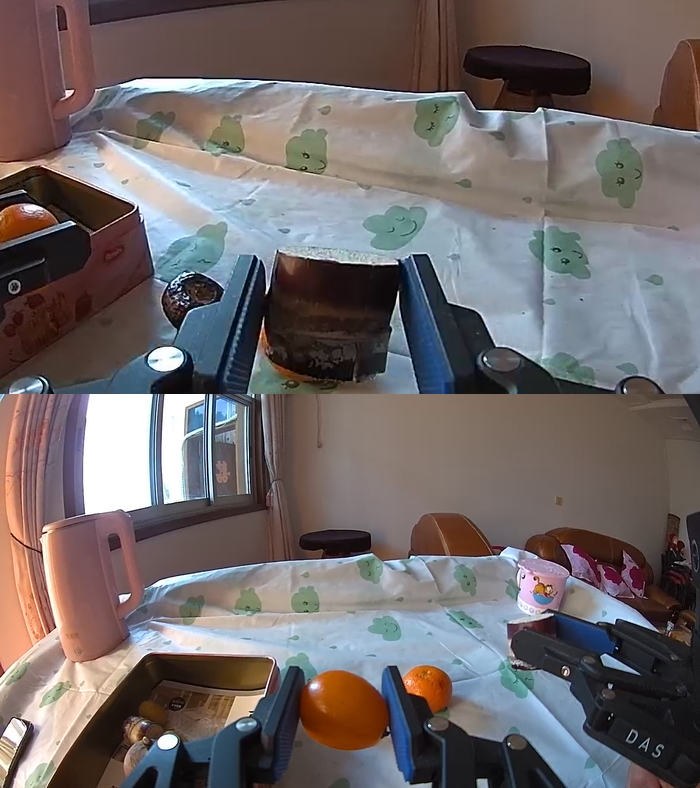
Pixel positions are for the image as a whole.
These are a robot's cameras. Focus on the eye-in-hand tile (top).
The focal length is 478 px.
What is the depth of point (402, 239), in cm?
33.2
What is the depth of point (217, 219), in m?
0.351
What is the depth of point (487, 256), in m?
0.303
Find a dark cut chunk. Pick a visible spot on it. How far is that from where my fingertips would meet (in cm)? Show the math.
Where the fingertips would meet: pixel (332, 275), depth ≈ 12.9 cm
Dark cut chunk: pixel (330, 323), depth ≈ 10.4 cm
Ahead = object depth - fingertip depth = 10.4 - 12.9 = -2.5 cm
Right of the fingertips ≈ -0.1 cm
Down from the fingertips ≈ 0.5 cm
Total distance = √(ahead² + right² + down²) = √((-2.5)² + (-0.1)² + 0.5²) = 2.6 cm
